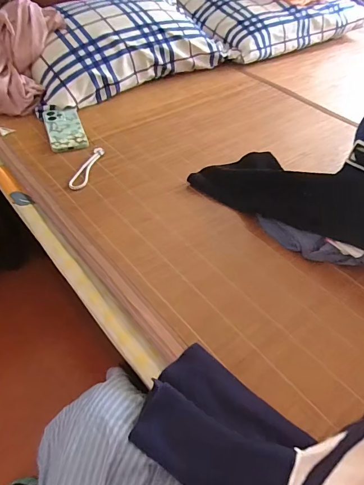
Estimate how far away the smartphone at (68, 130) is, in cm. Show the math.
Edge pixels: (57, 109), (70, 151)
Actual span parallel to the image plane: about 9.9 cm
Span in the image = sqrt((70 - 57)^2 + (151 - 109)^2) = 44 px
Focal length: about 350 px
Distance = focal length * actual span / span in the image = 350 * 9.9 / 44 = 78.8 cm
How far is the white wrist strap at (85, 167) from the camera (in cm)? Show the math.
Edge pixels: (103, 149), (71, 190)
Actual span parallel to the image plane: about 10.3 cm
Span in the image = sqrt((103 - 71)^2 + (190 - 149)^2) = 52 px
Distance = focal length * actual span / span in the image = 350 * 10.3 / 52 = 69.3 cm
